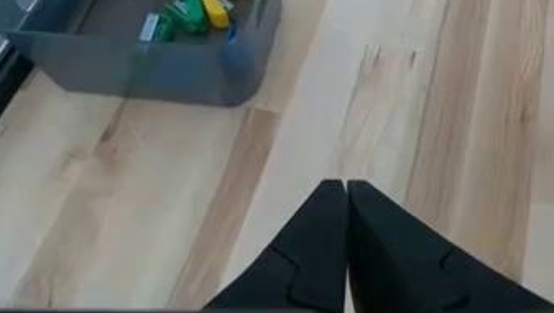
Looking at the spot at pixel (370,266) and the grey bin at (150,15), the camera sits closer to the spot at pixel (370,266).
From where the picture was taken, the spot at pixel (512,270) is about 31.9 centimetres away.
The vector from the spot at pixel (104,233) to the grey bin at (150,15) has a length of 17.6 centimetres.
Along the camera's viewing axis, the spot at pixel (63,208) is 38.7 centimetres out.
